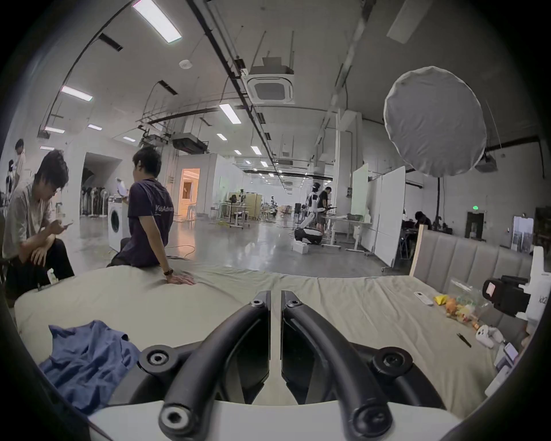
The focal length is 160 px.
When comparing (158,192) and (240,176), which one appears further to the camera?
(240,176)

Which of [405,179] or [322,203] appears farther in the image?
[322,203]

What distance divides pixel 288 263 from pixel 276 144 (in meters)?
6.678

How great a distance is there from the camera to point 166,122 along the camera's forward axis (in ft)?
16.870

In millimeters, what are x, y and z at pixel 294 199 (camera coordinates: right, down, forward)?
(825, -962, 7095)

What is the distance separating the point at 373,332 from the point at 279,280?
549 mm

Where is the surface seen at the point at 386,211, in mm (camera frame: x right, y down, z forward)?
(2179, -182, 2729)

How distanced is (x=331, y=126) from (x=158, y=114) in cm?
740.4

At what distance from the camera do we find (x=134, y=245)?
2.386 ft

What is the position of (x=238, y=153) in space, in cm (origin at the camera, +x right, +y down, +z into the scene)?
(-186.0, -334.8, 749.5)

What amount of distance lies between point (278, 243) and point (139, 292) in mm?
3495

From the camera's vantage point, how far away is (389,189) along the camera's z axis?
266.5 cm

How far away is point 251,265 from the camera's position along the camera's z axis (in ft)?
7.669

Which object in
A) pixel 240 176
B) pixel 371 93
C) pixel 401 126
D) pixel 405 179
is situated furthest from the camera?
pixel 240 176

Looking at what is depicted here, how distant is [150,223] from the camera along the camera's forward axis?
74.0 cm

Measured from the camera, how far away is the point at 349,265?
2.595 meters

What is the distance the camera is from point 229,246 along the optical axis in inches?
128.43

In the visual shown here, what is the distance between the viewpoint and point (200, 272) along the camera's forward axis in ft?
2.747

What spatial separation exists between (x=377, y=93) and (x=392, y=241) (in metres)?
4.584

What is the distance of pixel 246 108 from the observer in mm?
3901

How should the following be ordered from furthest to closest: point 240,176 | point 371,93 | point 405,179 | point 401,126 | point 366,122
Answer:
point 240,176, point 366,122, point 371,93, point 405,179, point 401,126

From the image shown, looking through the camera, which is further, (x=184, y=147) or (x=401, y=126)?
(x=184, y=147)

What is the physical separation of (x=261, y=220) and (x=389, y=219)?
16.633 feet
